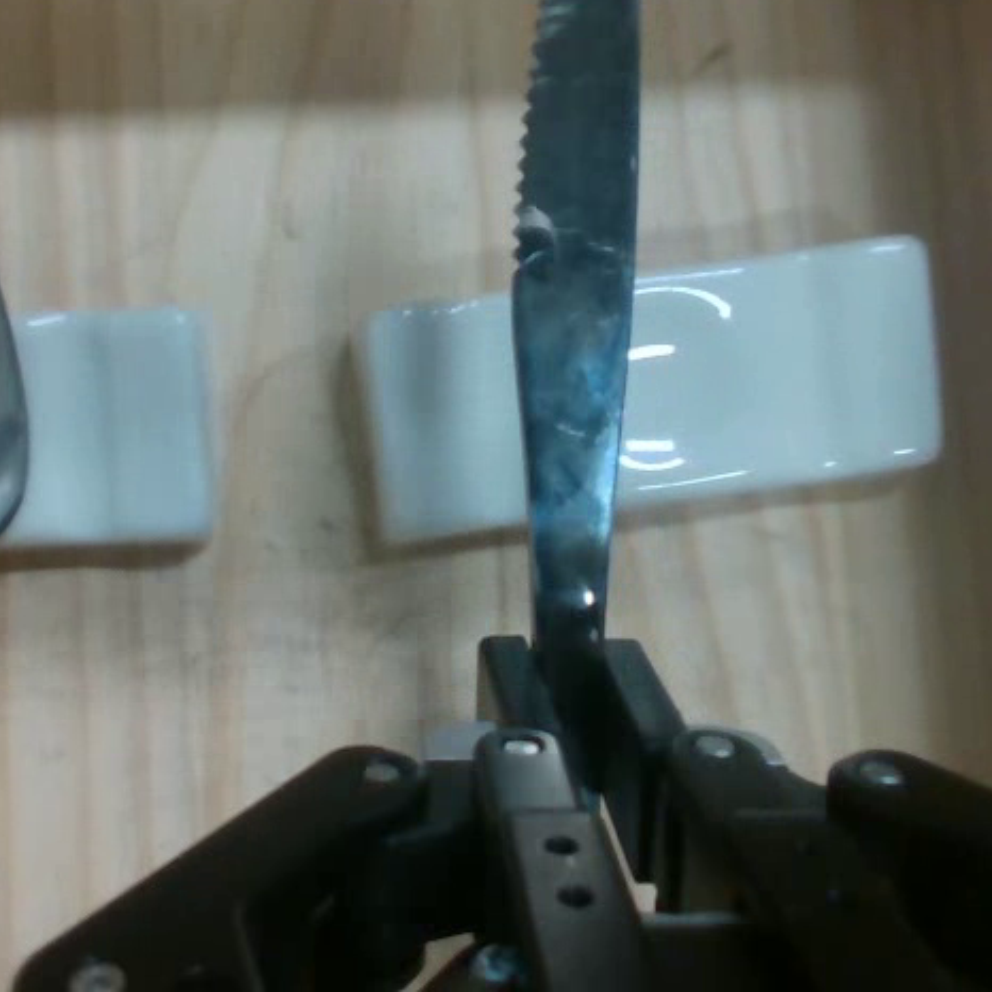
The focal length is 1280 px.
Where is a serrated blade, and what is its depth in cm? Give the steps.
Pixel: (577, 171)
Edges: (516, 344), (627, 351)
Size in pixels = sqrt((627 - 516)^2 + (351 - 344)^2) = 111 px
Physical size ≈ 1.5 cm
Depth = focal length * physical size / size in pixels = 1280 * 1.5 / 111 = 17.3 cm
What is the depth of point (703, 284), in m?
0.24
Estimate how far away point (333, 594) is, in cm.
25.5
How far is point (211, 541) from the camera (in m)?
0.26
